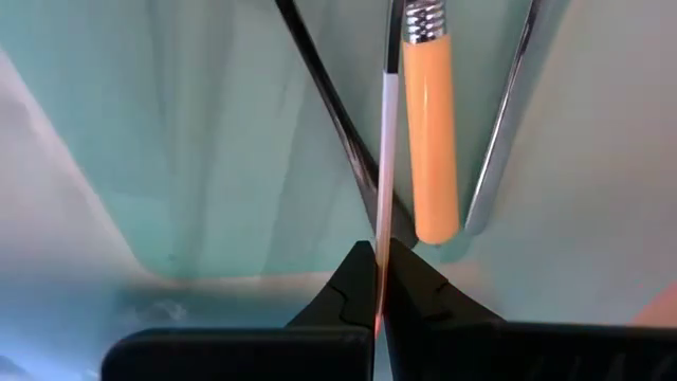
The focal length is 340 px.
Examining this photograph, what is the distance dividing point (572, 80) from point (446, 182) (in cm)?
5.5

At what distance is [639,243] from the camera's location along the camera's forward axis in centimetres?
18.3

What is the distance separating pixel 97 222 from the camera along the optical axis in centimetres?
14.7

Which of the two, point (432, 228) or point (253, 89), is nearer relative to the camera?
point (253, 89)

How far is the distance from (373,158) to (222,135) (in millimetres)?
57

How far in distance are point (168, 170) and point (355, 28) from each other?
8.8cm

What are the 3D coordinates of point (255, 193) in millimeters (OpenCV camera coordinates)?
(-36, 0, 143)

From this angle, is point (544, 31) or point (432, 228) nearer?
point (544, 31)

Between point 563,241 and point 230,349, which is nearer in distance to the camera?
point 230,349

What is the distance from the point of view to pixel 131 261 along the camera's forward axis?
0.165 meters

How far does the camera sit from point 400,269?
0.268 feet

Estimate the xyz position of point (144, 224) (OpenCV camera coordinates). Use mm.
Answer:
(-87, 14, 150)

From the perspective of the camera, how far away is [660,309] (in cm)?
23.6

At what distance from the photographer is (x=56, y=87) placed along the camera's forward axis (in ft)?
0.353

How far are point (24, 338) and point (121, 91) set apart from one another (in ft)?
0.622

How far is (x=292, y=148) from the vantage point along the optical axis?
0.129 meters

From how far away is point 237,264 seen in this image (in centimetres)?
17.3
